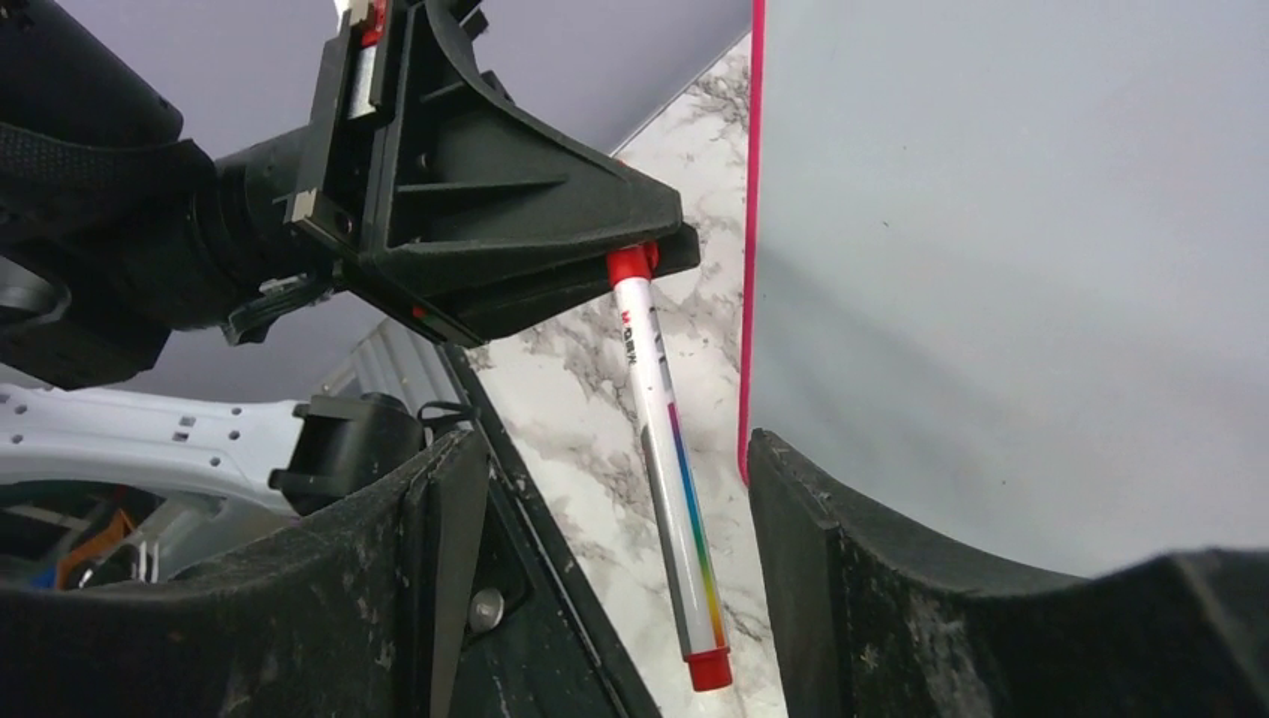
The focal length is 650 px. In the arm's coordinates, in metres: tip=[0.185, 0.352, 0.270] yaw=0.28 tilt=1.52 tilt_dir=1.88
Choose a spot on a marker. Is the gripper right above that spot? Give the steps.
Marker: at (666, 464)
Spot straight below the gripper: (631, 459)
Offset right in the picture ≈ 0.008 m
Offset up in the picture ≈ -0.003 m
Picture right, in the arm's axes = (cos(yaw), sin(yaw)) = (cos(0.28), sin(0.28)) = (0.961, 0.276)
Picture up, in the arm's axes = (-sin(yaw), cos(yaw)) = (-0.276, 0.961)
Move = offset right × picture right + offset up × picture up = 0.008 × (0.961, 0.276) + (-0.003) × (-0.276, 0.961) = (0.009, -0.001) m
New position = tip + move = (0.185, 0.352) + (0.009, -0.001) = (0.194, 0.351) m
Length of the move = √(0.009² + (-0.001)²) = 0.009 m
Lined up (within 0.02 m)? 0.009 < 0.02, so yes
